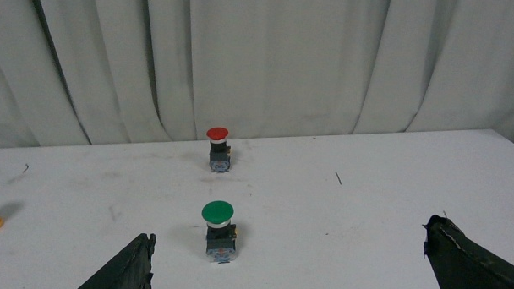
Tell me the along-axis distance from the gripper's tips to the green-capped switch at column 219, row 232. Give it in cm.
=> 24.7 centimetres.
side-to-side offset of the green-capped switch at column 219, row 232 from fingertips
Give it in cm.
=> 4.7 centimetres to the left.
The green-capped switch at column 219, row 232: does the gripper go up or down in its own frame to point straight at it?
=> Down.
